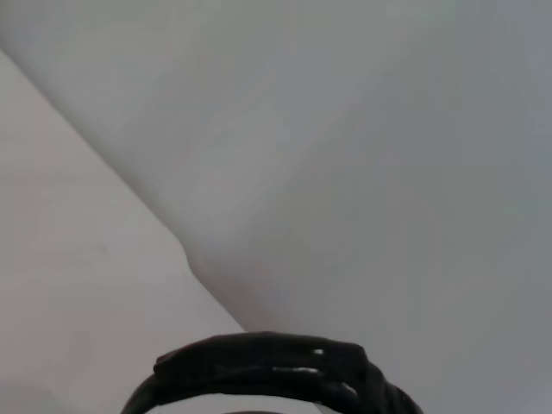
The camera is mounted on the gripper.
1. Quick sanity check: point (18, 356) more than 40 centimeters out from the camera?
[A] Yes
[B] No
[B]
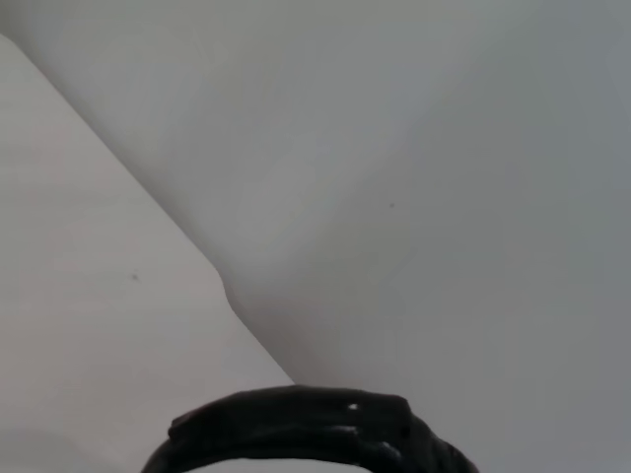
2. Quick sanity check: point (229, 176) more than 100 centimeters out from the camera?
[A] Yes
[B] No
[B]
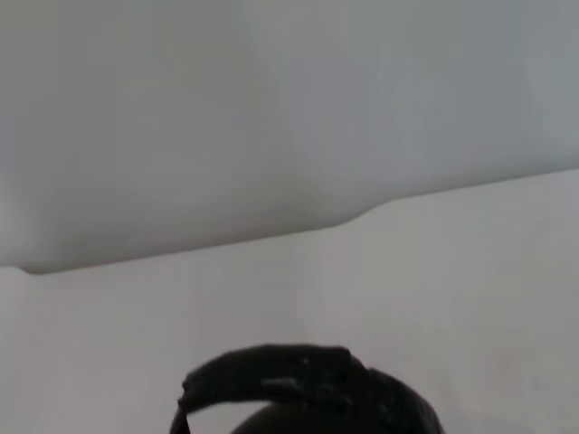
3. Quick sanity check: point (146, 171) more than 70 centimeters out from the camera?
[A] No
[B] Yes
[A]
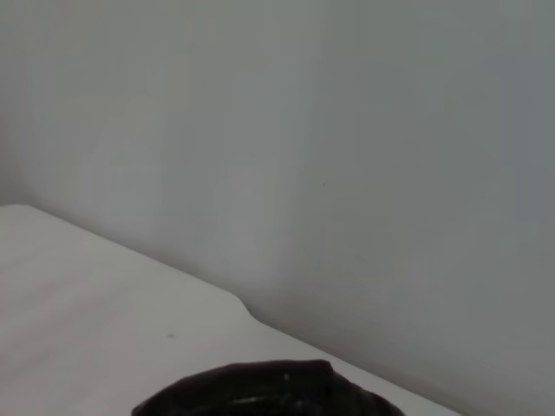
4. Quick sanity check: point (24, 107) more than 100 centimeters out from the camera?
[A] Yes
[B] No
[B]
